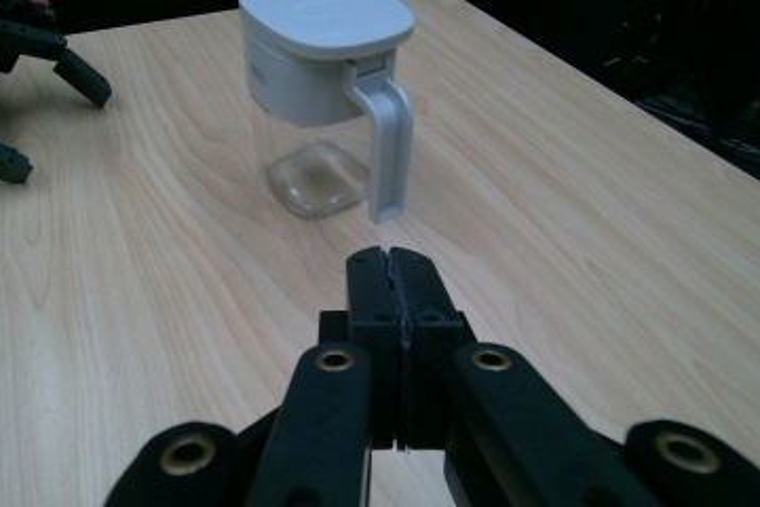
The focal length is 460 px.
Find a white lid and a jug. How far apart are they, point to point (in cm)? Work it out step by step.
White lid: at (321, 28), depth ≈ 20.8 cm
Jug: at (347, 142), depth ≈ 33.5 cm
Offset across the image ≈ 2.4 cm
Depth offset = 33.5 - 20.8 = 12.7 cm
Total distance = sqrt(offset across the image^2 + depth offset^2) = sqrt(2.4^2 + 12.7^2) = 12.9 cm
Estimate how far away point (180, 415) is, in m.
0.21
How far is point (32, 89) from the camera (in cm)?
36.9
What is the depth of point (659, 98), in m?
1.64
